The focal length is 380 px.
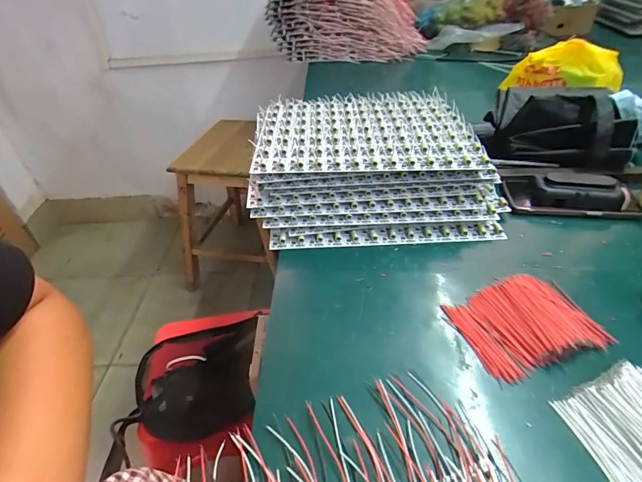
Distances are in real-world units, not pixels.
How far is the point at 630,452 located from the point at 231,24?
1235 millimetres

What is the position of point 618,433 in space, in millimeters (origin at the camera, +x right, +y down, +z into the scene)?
(220, 142, 284)

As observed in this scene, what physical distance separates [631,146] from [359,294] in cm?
45.5

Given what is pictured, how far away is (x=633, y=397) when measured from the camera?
29.2 cm

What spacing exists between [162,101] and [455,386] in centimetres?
155.9

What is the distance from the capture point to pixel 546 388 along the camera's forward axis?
321mm

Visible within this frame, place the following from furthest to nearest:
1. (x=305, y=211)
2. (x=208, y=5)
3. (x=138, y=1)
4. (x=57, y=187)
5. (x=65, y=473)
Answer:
(x=57, y=187), (x=138, y=1), (x=208, y=5), (x=305, y=211), (x=65, y=473)

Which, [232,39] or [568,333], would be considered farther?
[232,39]

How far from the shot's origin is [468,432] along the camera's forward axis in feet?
0.97

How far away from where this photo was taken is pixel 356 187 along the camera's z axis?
48.0 cm

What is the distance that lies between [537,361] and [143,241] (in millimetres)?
1653

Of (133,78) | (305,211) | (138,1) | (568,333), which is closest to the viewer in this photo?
(568,333)

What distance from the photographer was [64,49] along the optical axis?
1.40 metres

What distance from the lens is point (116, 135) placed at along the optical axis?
1.63 meters

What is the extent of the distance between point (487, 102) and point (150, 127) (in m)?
1.33

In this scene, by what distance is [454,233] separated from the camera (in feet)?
1.57

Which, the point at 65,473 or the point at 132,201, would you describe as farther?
the point at 132,201

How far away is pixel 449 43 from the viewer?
3.354ft

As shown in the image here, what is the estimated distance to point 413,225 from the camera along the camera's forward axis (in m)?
0.48

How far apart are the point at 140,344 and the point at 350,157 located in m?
1.10

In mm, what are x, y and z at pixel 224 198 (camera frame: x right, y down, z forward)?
(-411, -179, 1631)

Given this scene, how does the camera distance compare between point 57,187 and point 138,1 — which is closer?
point 138,1

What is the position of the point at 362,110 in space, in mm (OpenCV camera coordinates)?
(65, -206, 607)
